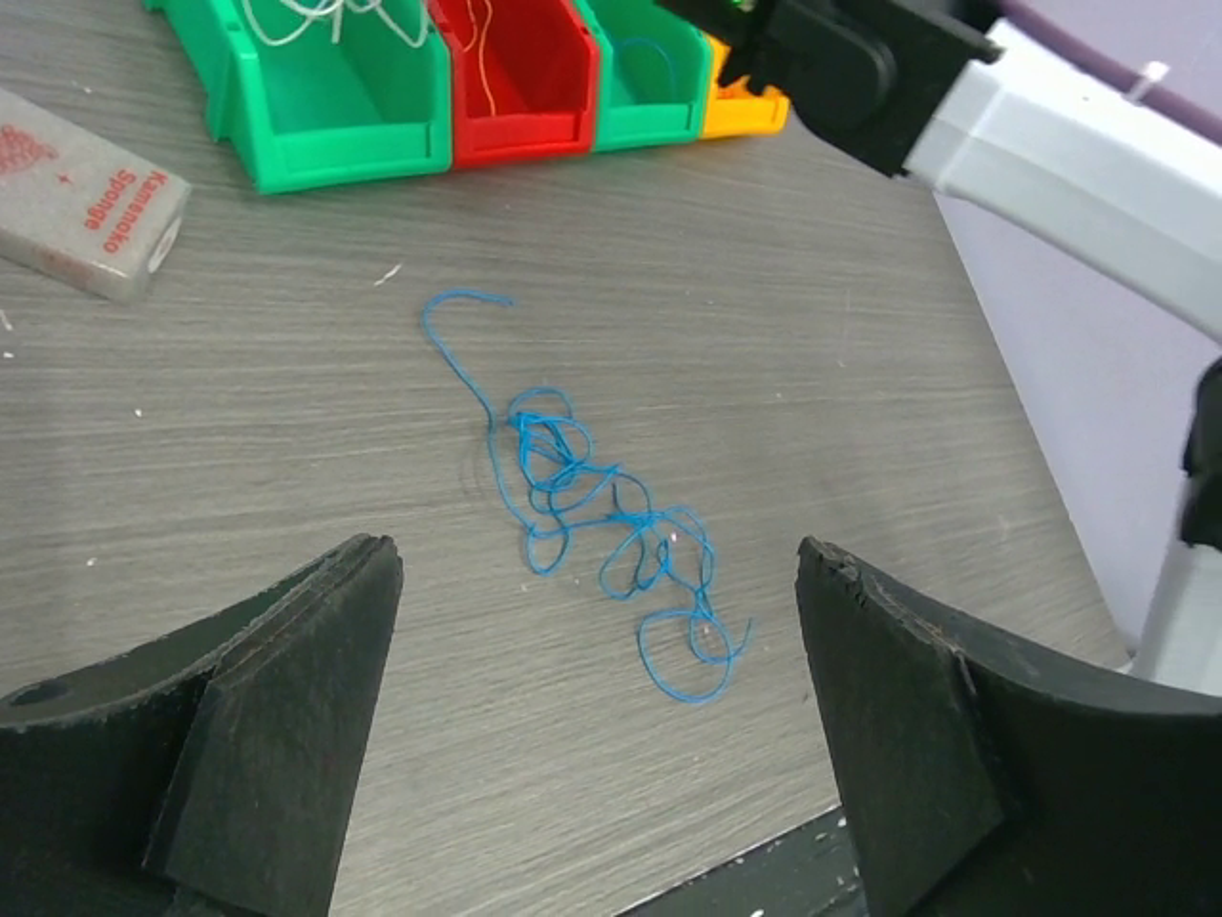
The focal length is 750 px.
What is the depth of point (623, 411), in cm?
50.2
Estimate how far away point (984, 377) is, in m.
0.77
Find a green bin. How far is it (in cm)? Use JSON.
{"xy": [325, 153], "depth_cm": 40.8}
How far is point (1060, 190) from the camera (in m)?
0.29
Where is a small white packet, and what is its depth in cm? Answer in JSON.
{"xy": [86, 207], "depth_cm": 34.3}
